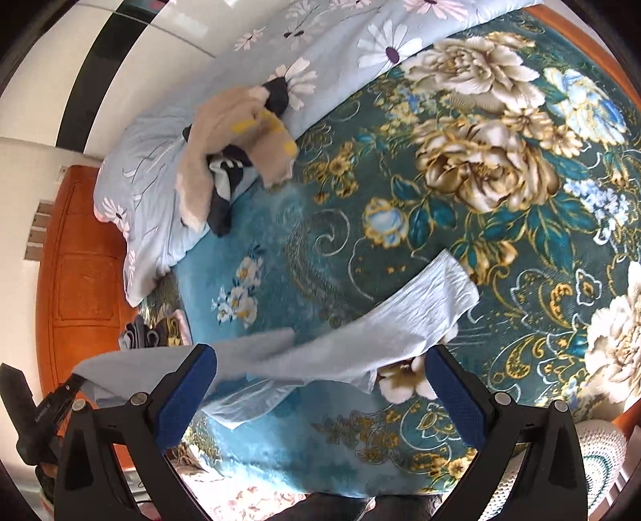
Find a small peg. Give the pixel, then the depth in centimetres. This image doesn't seem to have a small peg in it.
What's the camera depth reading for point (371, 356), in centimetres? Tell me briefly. Looking through the camera, point (371, 356) is about 32.9 centimetres away.
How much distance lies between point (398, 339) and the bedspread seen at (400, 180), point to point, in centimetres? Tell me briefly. The vector from point (398, 339) to the bedspread seen at (400, 180) has a length of 24.6 centimetres.
